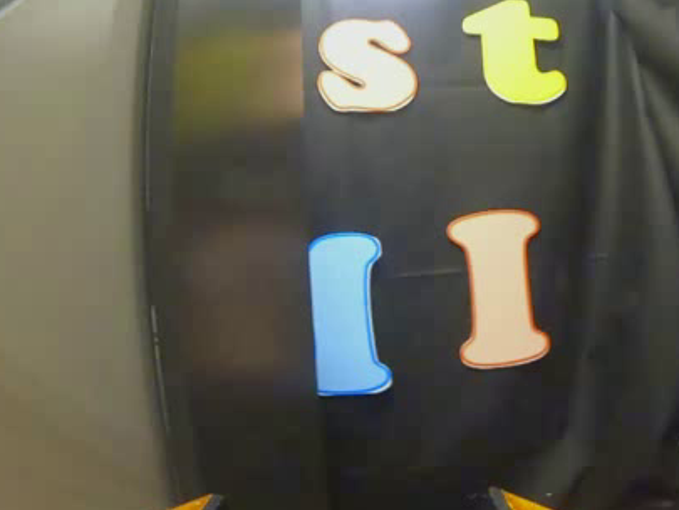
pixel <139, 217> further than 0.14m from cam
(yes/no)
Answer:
Yes.
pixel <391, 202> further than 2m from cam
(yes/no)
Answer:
No.
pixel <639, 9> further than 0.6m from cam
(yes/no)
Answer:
Yes.
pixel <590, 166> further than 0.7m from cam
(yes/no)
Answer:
Yes.
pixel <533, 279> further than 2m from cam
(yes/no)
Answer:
No.
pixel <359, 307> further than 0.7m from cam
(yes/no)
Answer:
Yes.
